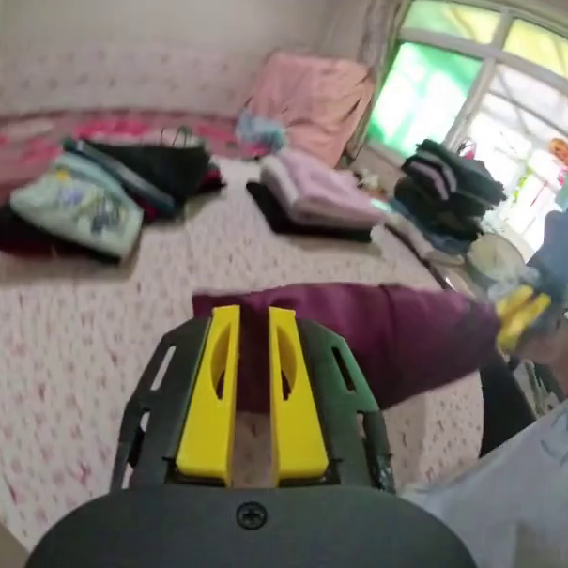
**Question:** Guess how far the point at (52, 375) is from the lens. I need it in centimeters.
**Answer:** I'd estimate 26.1 centimeters.

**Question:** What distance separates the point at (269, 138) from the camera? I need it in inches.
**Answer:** 67.2 inches or so.

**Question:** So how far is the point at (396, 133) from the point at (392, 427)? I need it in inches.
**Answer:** The distance is about 93.8 inches.

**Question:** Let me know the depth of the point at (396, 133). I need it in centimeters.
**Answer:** It's roughly 201.9 centimeters from the lens.

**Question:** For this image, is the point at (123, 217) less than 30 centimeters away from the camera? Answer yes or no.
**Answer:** No.

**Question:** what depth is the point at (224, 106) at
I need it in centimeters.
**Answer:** About 229.6 centimeters from the camera.

